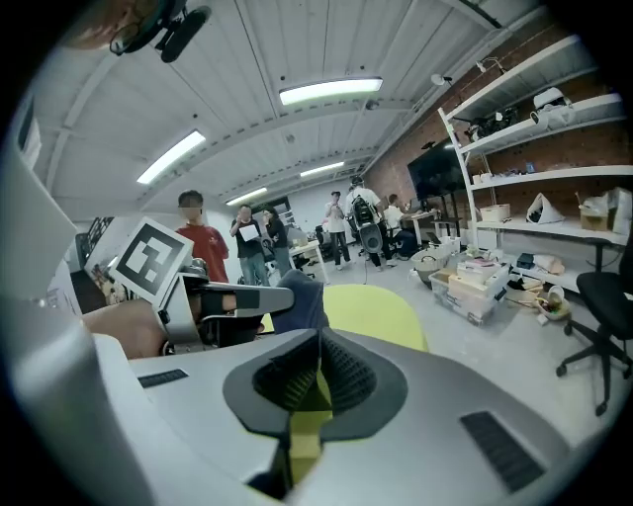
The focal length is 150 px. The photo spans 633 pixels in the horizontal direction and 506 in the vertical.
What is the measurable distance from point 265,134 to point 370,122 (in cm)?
238.5

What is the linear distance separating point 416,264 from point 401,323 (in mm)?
1481

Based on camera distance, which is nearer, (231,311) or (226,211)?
(231,311)

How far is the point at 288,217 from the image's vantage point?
17.516 feet

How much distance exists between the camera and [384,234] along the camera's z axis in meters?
2.606

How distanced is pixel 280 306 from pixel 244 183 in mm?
4902

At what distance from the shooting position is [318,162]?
4.080m

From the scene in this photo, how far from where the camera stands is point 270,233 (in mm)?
2348

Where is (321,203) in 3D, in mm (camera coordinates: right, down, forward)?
(72, -1993, 5478)

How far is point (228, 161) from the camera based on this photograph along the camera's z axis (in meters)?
2.614

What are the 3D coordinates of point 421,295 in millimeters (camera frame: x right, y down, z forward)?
(1163, 463, 1486)

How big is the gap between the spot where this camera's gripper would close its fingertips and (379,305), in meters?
0.391

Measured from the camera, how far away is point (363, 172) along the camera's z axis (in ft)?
17.459

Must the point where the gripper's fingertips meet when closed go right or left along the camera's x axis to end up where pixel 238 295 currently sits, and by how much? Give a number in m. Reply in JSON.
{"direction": "left", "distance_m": 0.076}

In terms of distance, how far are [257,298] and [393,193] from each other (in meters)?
4.944

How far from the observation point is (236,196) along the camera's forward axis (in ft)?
13.243

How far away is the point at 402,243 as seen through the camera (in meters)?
2.717

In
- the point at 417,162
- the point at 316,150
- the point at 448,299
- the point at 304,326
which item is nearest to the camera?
the point at 304,326

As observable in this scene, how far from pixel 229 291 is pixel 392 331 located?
0.348 m

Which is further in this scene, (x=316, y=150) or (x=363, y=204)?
(x=316, y=150)

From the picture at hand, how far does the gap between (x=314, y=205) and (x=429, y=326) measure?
17.021 feet

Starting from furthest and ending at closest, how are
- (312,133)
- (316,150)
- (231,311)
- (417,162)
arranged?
(316,150), (312,133), (417,162), (231,311)

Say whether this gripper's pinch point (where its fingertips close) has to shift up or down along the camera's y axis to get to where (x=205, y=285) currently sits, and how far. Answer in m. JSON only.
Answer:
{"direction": "up", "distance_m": 0.024}

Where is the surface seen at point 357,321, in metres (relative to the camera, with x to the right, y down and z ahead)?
(0.107, 0.189, 0.399)

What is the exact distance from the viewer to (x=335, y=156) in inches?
160.67

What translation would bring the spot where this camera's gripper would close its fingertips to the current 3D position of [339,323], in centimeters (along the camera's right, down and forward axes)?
(6.5, 15.0, 31.3)

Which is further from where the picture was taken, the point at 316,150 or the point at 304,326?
the point at 316,150
